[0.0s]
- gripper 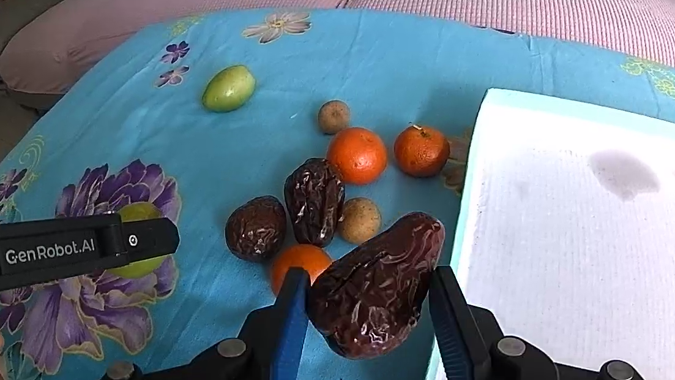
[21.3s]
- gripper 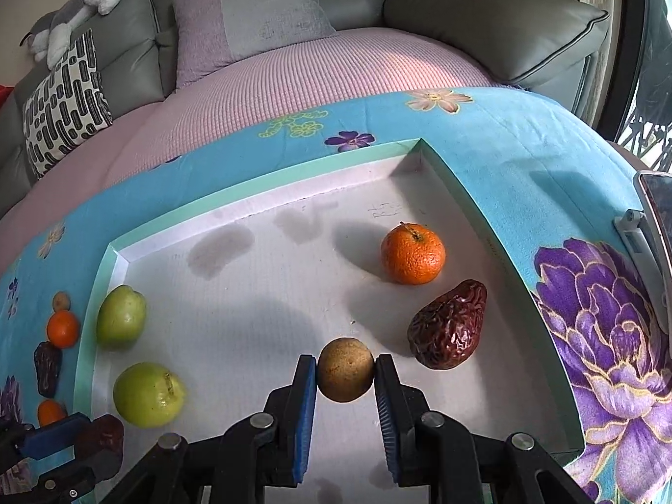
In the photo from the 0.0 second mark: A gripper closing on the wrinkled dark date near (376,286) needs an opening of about 0.032 metres.
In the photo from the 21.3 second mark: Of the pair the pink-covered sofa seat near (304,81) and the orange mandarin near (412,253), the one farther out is the pink-covered sofa seat.
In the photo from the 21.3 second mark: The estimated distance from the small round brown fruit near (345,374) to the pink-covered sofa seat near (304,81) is 0.440 metres.
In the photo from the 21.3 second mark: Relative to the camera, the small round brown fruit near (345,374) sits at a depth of 0.113 metres.
